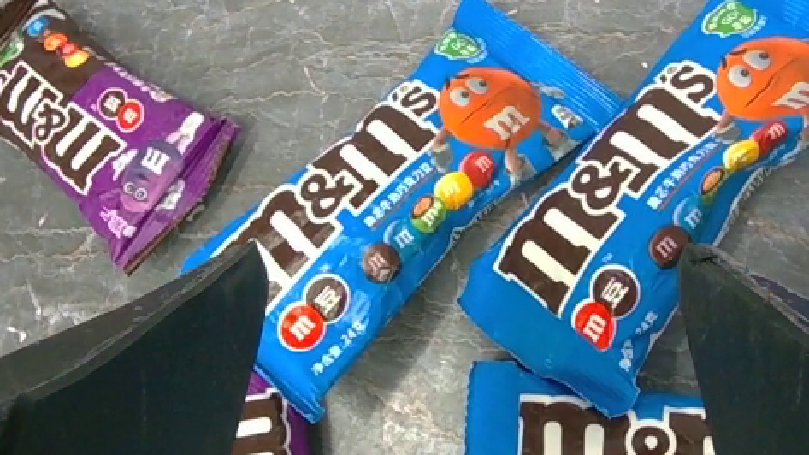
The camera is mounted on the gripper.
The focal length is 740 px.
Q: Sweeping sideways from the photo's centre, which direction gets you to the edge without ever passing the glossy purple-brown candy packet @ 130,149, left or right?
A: Right.
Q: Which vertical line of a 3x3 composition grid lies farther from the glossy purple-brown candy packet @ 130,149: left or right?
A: Right.
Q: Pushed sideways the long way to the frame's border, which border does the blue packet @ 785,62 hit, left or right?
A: Left.
